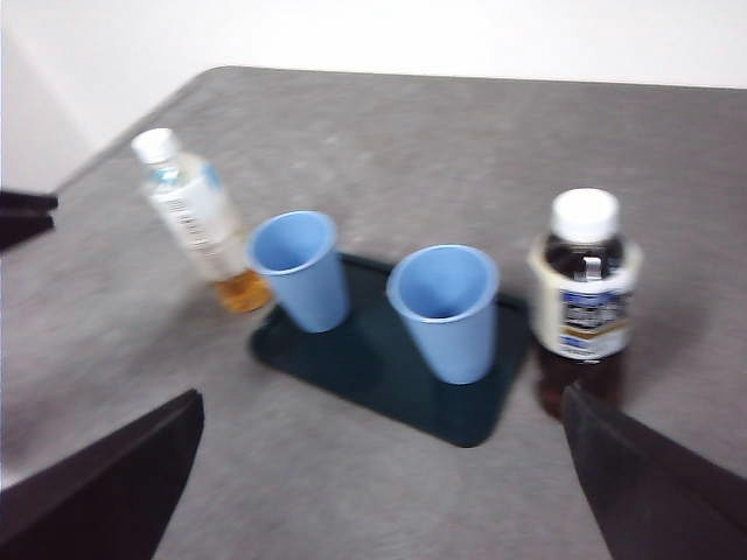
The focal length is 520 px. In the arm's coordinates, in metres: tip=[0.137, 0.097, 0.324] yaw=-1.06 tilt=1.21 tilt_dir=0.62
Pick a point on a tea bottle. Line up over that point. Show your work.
Tea bottle: at (583, 298)
Going straight down, the gripper lands: below the picture
Gap right in the picture ≈ 0.084 m
Gap up in the picture ≈ 0.152 m
Picture right, in the arm's axes = (cos(yaw), sin(yaw)) = (cos(-1.06), sin(-1.06)) = (0.489, -0.872)
Picture up, in the arm's axes = (-sin(yaw), cos(yaw)) = (0.872, 0.489)
Move = gap right × picture right + gap up × picture up = 0.084 × (0.489, -0.872) + 0.152 × (0.872, 0.489) = (0.174, 0.001) m
Target = tip + move = (0.137, 0.097) + (0.174, 0.001) = (0.311, 0.098) m
Length of the move = √(0.174² + 0.001²) = 0.174 m
Lined up already (within 0.02 m)? 0.174 ≥ 0.02, so no
